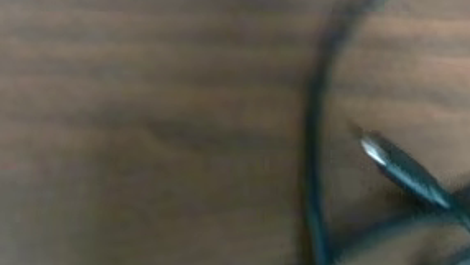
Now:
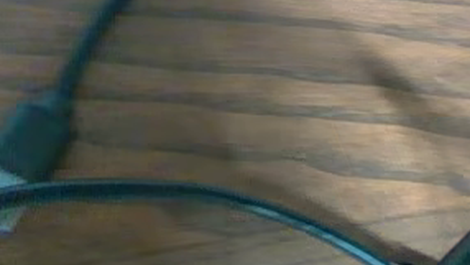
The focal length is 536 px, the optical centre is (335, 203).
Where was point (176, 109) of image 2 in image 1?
[156, 44]
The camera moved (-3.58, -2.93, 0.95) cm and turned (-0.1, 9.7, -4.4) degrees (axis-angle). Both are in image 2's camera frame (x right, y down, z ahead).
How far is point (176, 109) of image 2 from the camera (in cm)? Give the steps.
In image 1: (156, 44)
Lens distortion: small
With the camera's turn undone = (156, 44) rotated by (0.1, -9.7, 4.4) degrees = (62, 13)
Parallax in x = 62 - 176 = -114 px
Pixels from centre = 62 - 335 = -273 px
Depth = (focal length * move right - pixels from centre * move ahead) / parallax = (536 * (-3.58) - (-273) * 0.95) / (-114) = (-1918.88 - (-259.35)) / (-114) = -1659.53 / (-114) = 14.6 cm
